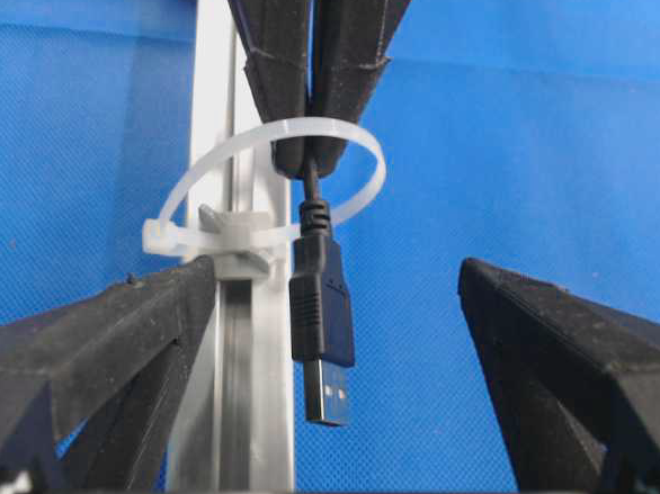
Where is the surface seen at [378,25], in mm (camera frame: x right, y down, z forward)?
(11, -48, 155)

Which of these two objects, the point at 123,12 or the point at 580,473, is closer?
the point at 580,473

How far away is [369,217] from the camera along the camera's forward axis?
23.3cm

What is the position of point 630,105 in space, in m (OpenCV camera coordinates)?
(0.115, -0.055, 0.276)

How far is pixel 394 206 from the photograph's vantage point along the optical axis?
0.776ft

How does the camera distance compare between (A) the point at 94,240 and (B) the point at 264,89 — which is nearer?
(B) the point at 264,89

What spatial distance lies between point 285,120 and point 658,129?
0.584ft

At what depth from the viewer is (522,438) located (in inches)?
4.89

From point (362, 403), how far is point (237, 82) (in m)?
0.105

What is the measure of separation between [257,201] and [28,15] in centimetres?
12.6

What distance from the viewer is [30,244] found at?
21.0 centimetres

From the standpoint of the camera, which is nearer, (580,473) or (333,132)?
(580,473)

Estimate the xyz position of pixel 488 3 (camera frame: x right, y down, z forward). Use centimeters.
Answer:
(6.4, -9.9, 29.2)

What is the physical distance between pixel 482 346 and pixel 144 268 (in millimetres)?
111

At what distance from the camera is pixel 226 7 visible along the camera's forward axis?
0.234 m

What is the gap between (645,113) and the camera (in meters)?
0.275

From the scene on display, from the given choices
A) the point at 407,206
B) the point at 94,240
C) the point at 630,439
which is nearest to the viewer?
the point at 630,439

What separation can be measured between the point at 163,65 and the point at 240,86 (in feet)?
0.141

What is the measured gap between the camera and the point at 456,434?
0.661 feet

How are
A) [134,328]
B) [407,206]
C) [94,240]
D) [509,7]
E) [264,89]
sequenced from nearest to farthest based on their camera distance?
[134,328], [264,89], [94,240], [407,206], [509,7]

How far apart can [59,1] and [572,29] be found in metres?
0.200

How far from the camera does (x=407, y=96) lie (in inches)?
10.28

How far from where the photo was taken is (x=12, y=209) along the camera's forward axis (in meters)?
0.215
